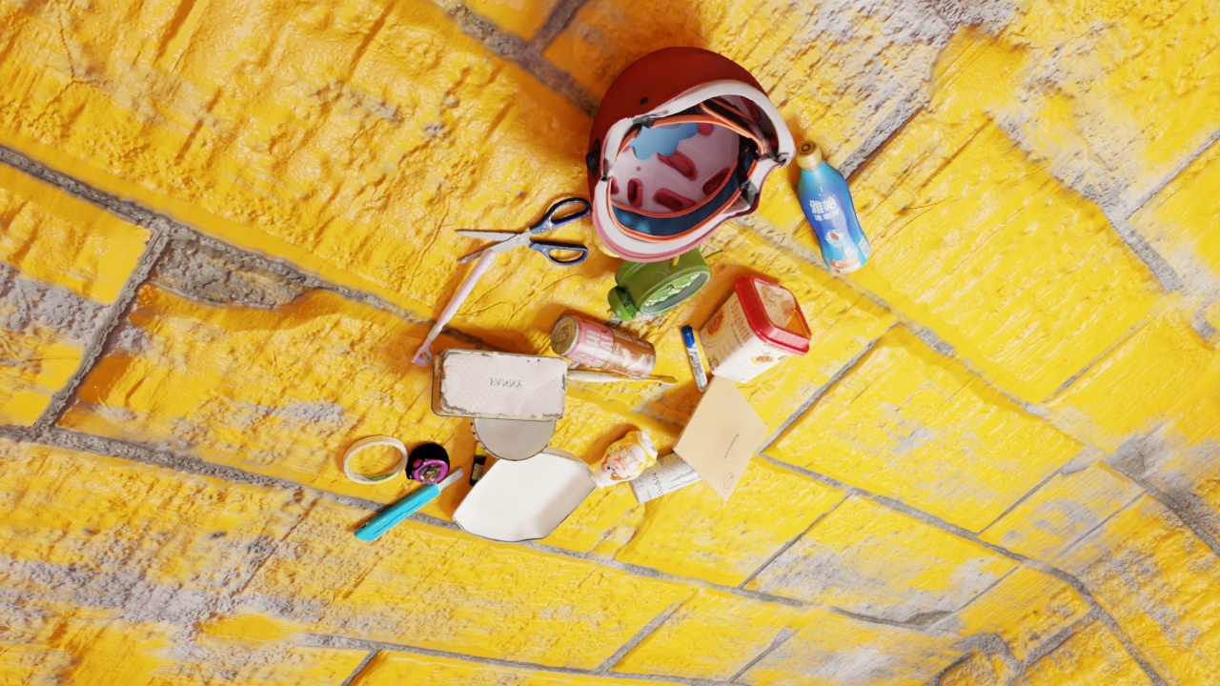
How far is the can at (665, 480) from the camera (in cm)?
142.4
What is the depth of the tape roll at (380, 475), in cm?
120.1
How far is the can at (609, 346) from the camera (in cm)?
117.4
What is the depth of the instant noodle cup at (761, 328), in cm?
122.4
